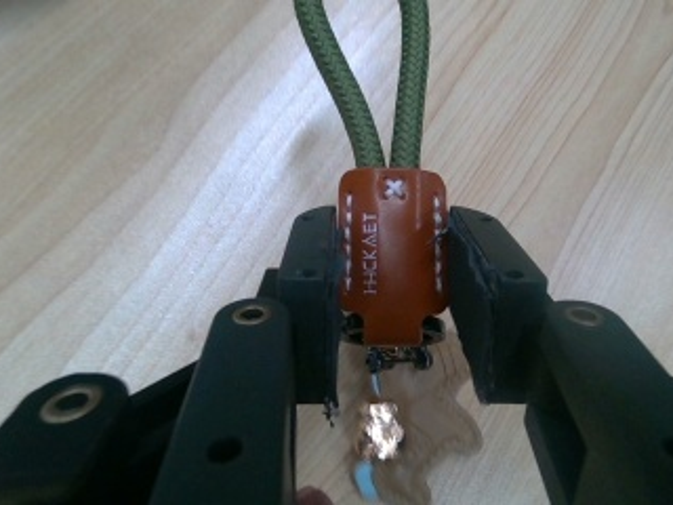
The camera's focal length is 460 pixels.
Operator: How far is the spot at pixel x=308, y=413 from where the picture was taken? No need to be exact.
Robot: About 0.14 m from the camera.
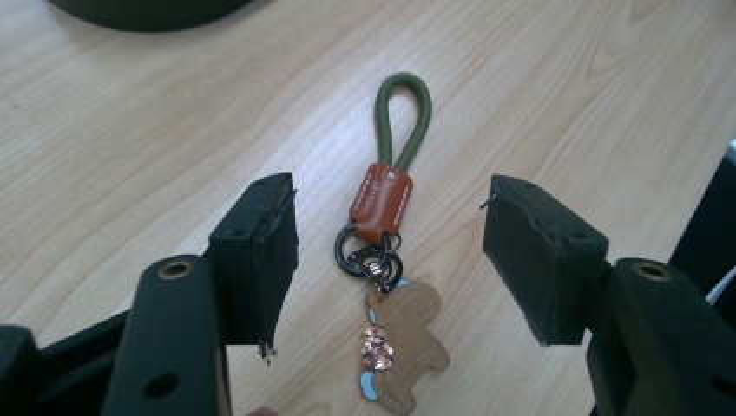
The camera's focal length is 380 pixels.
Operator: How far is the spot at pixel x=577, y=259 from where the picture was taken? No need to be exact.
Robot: About 0.08 m from the camera.
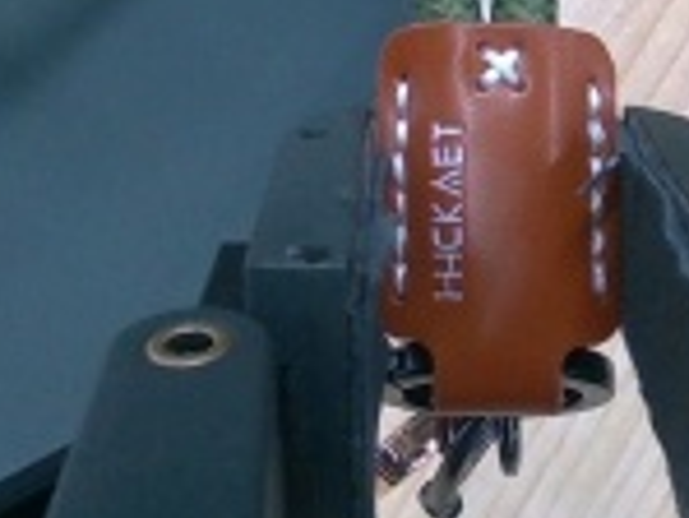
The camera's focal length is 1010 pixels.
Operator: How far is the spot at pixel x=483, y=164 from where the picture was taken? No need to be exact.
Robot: About 0.10 m from the camera.
